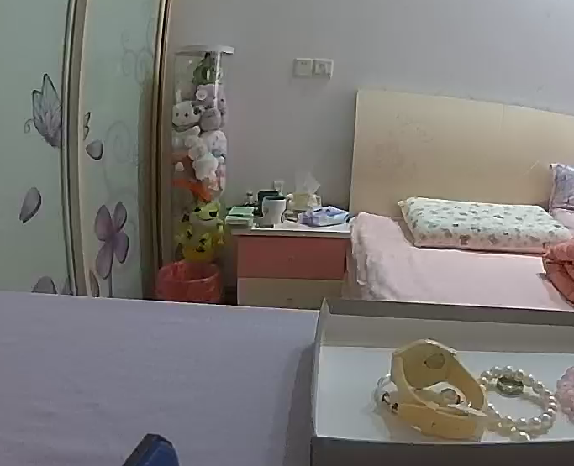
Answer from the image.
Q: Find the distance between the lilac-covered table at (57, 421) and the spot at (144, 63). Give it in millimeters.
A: ~1980 mm
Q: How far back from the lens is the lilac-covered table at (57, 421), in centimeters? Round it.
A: 31 cm or so.
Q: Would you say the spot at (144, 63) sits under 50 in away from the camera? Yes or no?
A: No.
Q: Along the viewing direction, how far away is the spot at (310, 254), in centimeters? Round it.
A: Looks like 205 cm.
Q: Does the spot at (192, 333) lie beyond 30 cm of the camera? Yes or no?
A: Yes.
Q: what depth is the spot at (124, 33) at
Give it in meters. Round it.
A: The camera is 1.78 m from the spot at (124, 33).
